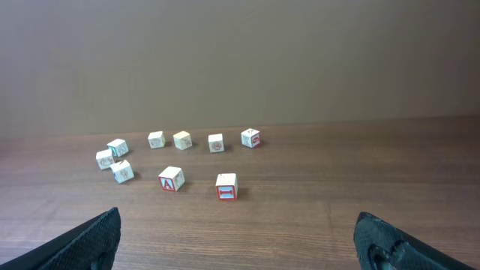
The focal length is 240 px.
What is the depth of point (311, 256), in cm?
27.9
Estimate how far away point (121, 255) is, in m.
0.310
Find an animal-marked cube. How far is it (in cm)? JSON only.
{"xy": [170, 176], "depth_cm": 40.8}
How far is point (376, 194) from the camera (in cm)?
35.6
